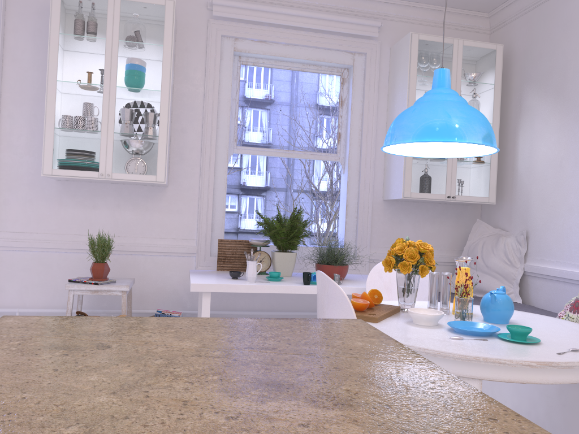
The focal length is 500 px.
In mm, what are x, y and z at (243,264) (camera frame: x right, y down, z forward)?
(-345, 353, 3749)

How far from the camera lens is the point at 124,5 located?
11.4 feet

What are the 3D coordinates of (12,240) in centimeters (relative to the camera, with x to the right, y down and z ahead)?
(-204, 17, 369)

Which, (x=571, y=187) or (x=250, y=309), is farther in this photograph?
(x=250, y=309)

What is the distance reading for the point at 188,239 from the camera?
156 inches

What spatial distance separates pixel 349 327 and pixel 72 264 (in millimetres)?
3379

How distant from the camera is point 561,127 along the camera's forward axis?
3585 millimetres

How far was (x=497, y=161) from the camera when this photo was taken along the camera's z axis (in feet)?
14.1

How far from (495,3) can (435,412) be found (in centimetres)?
449

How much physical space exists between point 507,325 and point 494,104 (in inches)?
107

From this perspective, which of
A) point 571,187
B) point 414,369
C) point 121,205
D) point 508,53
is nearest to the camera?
point 414,369

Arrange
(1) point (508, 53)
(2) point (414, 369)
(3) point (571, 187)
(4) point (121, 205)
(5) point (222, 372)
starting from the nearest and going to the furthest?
1. (5) point (222, 372)
2. (2) point (414, 369)
3. (3) point (571, 187)
4. (4) point (121, 205)
5. (1) point (508, 53)

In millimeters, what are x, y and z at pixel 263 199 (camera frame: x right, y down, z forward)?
(-392, -257, 7473)

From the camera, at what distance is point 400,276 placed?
2.34 m

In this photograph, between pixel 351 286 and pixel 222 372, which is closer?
pixel 222 372

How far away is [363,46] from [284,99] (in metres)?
0.80

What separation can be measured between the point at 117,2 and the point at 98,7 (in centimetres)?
13

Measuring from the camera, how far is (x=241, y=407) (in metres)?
0.51

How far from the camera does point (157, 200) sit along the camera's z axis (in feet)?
12.9

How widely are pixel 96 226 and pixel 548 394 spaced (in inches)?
125

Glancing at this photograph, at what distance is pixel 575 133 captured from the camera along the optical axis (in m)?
3.46

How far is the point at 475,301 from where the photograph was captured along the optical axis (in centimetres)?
376
